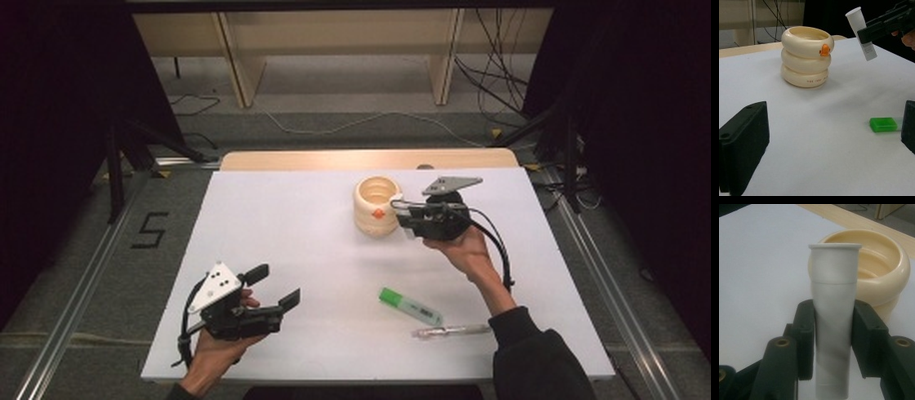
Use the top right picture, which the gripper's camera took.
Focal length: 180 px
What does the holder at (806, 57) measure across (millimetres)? 95
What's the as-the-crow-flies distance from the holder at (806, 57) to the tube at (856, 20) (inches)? 4.1
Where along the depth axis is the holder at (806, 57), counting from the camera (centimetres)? 32.1
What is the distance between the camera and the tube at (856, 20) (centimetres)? 28.3
